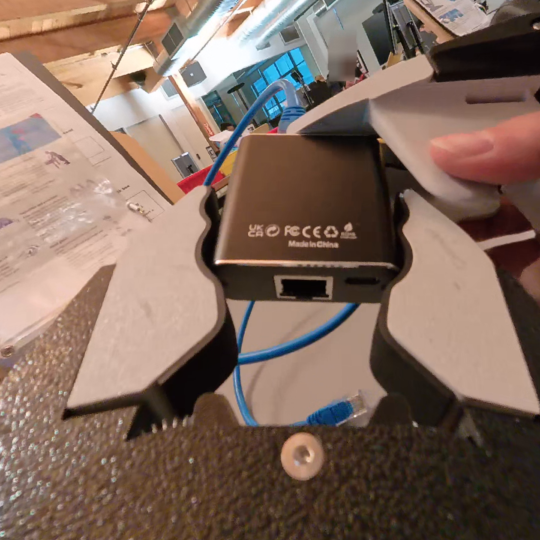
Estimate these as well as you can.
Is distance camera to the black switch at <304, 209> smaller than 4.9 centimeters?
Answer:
Nope.
